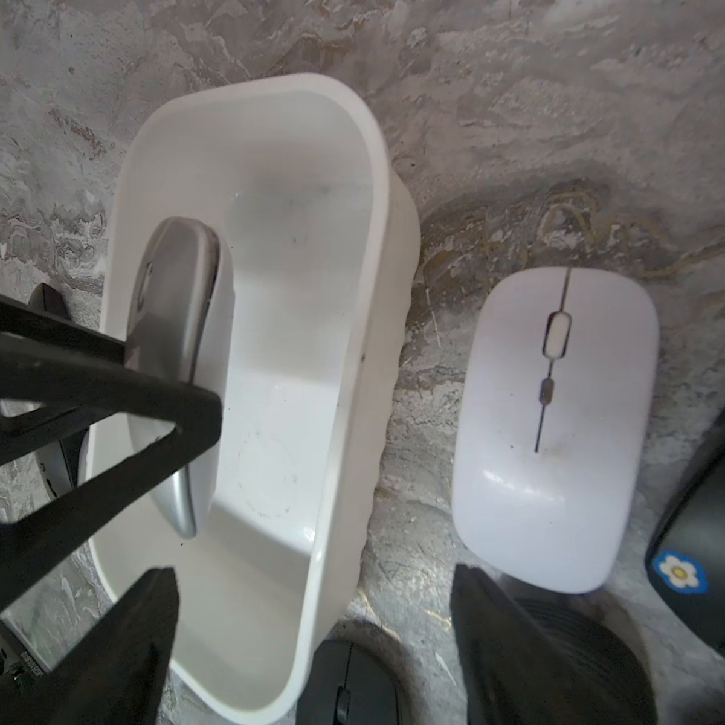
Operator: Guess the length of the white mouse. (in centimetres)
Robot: It measures roughly 11.1 cm.
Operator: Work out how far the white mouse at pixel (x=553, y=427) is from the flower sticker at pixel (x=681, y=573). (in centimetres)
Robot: Just about 5.3 cm.
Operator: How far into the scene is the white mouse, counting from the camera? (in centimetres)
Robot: The depth is 13.8 cm.
